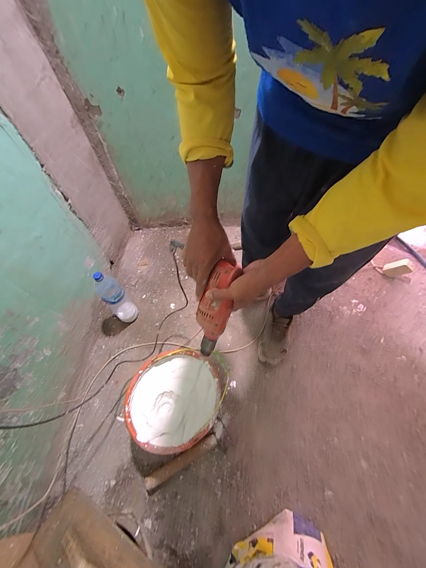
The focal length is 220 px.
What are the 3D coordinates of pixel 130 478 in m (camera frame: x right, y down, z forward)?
(-0.274, 0.648, 0.745)

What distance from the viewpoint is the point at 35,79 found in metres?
0.681

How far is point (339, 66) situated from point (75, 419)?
3.614 feet

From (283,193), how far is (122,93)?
2.405ft

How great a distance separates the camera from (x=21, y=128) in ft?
2.080

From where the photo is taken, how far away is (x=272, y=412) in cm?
81.2

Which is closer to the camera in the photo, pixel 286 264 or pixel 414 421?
pixel 286 264

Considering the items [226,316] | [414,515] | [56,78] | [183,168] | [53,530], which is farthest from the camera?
[183,168]

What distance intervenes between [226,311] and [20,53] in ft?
3.068

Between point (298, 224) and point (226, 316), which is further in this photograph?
point (226, 316)

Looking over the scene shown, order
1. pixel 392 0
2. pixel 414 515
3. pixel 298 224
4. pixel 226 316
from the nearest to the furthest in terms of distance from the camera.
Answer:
pixel 392 0 < pixel 298 224 < pixel 226 316 < pixel 414 515

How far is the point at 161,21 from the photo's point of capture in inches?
10.43

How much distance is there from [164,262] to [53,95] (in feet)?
2.446

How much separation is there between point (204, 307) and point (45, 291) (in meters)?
0.581

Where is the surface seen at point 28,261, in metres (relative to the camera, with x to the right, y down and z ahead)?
(-0.550, -0.066, 0.664)

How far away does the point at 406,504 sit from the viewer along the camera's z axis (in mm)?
669

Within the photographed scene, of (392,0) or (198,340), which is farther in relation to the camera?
(198,340)

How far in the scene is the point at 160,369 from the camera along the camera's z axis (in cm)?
75.0

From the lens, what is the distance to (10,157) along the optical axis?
60.5 cm

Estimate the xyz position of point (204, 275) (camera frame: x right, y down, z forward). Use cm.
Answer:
(-1.8, -1.7, 46.3)

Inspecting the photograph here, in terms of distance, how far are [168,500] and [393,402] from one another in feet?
2.763

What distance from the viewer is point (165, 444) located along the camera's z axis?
24.67 inches

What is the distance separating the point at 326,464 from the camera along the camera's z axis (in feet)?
2.395
